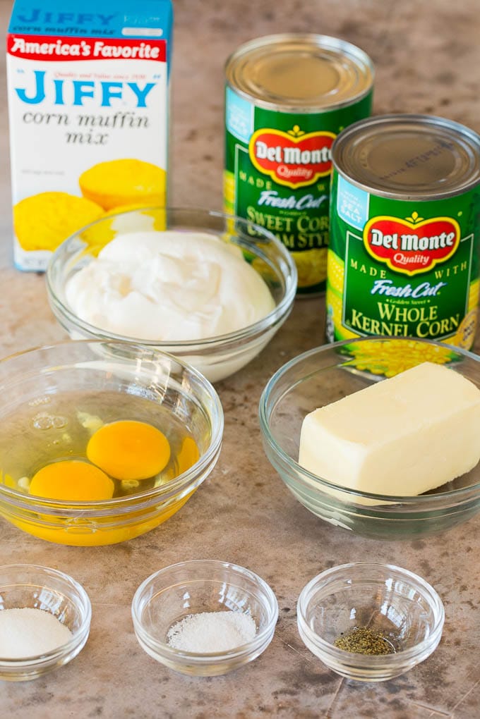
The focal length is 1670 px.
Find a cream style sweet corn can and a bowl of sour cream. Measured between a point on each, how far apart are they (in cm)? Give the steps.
Cream style sweet corn can: at (291, 137), depth ~ 81.7 cm
Bowl of sour cream: at (176, 285), depth ~ 80.4 cm
Offset in the image plane ~ 9.2 cm
Depth offset = 81.7 - 80.4 = 1.3 cm
Distance = sqrt(offset in the image plane**2 + depth offset**2) = sqrt(9.2**2 + 1.3**2) = 9.3 cm
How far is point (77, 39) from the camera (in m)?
0.811
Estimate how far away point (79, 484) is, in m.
0.733
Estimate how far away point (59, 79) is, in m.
0.816
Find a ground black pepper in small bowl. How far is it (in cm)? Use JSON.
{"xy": [364, 642], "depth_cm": 69.0}
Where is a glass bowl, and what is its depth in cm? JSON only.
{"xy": [202, 220], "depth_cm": 87.2}
